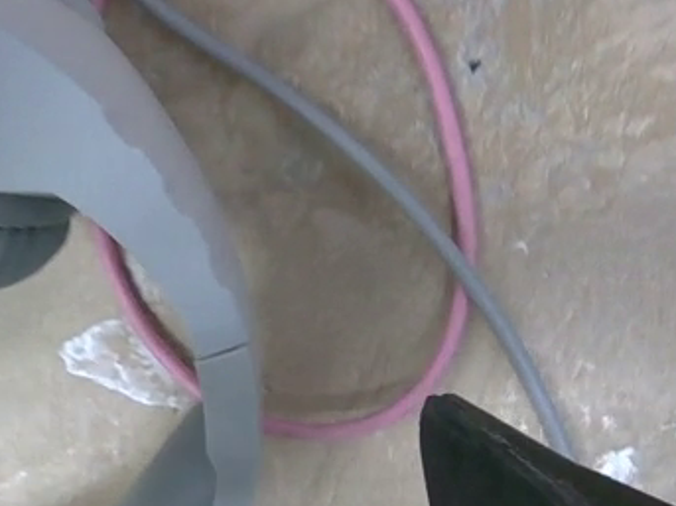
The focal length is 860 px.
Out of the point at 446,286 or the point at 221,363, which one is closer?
the point at 221,363

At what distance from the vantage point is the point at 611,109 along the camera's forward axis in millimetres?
190

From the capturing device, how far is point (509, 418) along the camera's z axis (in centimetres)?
20.0

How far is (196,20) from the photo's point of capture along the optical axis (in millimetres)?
186

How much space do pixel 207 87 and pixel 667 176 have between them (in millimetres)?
98

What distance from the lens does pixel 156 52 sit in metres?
0.187

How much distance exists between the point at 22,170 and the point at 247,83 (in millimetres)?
76

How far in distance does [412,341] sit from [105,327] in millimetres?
71

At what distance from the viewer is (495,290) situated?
7.72 inches

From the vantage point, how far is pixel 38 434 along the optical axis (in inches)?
7.90

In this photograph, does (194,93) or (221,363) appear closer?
(221,363)

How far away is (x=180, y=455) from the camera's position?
0.546ft

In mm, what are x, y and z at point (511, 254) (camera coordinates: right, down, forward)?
(37, 1, 195)

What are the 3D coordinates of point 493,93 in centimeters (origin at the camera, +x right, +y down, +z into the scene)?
(3.1, -3.3, 18.9)

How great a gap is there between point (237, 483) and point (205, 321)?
3.5 centimetres

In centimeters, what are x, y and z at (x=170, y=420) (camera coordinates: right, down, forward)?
(-4.0, 4.0, 20.1)

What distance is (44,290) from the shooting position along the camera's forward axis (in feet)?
0.640

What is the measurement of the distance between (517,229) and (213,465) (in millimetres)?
85

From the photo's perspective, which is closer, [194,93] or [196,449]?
[196,449]

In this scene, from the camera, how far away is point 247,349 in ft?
0.473

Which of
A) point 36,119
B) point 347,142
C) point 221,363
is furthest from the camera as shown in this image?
point 347,142

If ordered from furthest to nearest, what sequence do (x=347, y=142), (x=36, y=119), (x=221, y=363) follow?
(x=347, y=142), (x=221, y=363), (x=36, y=119)

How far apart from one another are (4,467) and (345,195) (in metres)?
0.108
